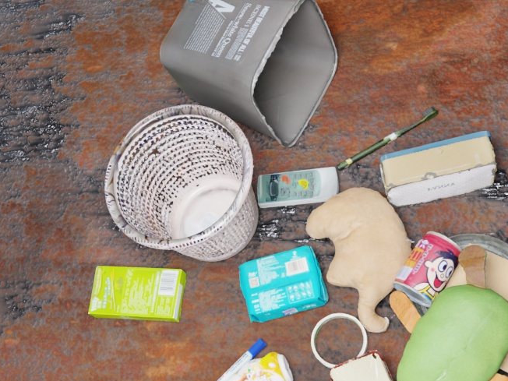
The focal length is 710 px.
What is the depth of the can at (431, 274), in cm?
103.9
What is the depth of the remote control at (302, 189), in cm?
117.7
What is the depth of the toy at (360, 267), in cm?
108.8
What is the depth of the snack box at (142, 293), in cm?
118.7
